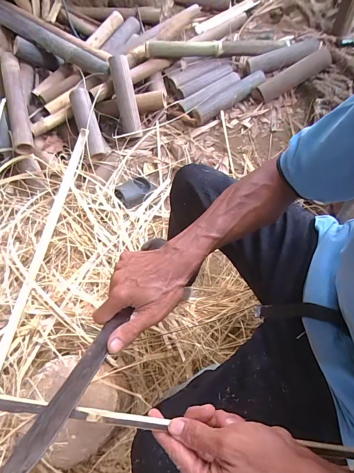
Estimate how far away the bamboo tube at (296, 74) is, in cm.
132.6
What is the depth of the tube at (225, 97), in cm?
132.7
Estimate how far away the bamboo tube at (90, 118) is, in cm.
122.1
